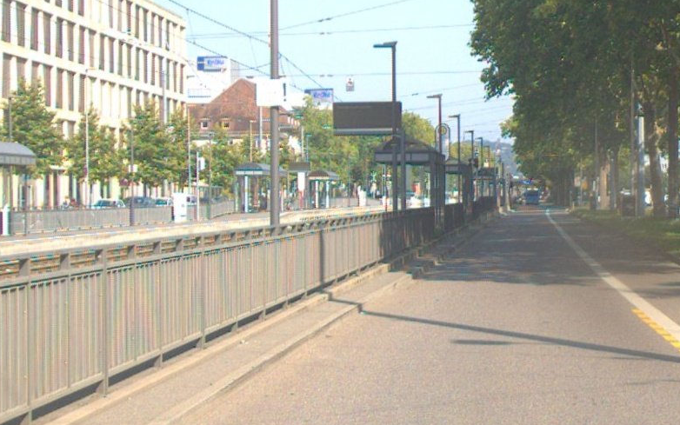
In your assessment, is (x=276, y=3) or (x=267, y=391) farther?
(x=276, y=3)

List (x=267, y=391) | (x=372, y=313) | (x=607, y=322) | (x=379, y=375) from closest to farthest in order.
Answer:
(x=267, y=391), (x=379, y=375), (x=607, y=322), (x=372, y=313)

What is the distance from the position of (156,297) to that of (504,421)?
9.21 feet

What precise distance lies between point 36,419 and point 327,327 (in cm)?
816

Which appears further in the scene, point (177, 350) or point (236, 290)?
point (236, 290)

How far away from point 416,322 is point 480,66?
4103 centimetres

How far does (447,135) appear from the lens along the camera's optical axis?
170 feet

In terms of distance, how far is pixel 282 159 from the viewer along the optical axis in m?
17.1

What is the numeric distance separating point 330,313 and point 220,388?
7.26m

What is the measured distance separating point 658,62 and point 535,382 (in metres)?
48.6

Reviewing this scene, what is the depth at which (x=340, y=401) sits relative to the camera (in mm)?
10955

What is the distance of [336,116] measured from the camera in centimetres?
3429

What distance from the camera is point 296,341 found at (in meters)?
14.3

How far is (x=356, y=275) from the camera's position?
75.6 feet

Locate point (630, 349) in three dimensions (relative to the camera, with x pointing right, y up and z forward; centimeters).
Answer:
(309, -140, 1477)

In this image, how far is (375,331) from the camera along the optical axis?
16.4 meters

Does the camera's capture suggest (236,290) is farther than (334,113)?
No

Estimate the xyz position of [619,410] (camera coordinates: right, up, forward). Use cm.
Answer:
(211, -143, 1048)

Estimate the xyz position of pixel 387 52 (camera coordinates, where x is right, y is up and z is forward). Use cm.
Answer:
(110, 351, 3232)

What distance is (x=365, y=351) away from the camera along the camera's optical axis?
1449cm

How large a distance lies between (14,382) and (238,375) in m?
3.84

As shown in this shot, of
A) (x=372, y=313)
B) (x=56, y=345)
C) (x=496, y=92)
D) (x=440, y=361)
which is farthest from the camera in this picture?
(x=496, y=92)

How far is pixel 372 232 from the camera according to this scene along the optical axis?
25.4 m
